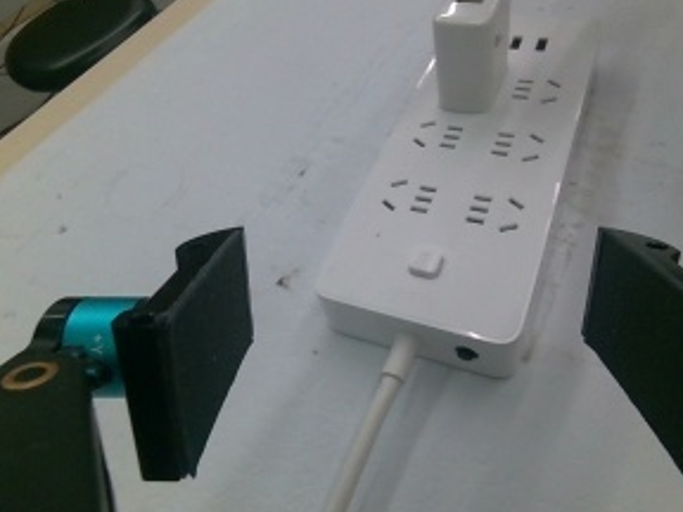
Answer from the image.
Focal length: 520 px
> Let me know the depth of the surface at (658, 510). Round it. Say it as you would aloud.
Sixteen centimetres
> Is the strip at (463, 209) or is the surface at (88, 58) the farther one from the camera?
The surface at (88, 58)
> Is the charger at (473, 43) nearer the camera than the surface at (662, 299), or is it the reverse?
The surface at (662, 299)
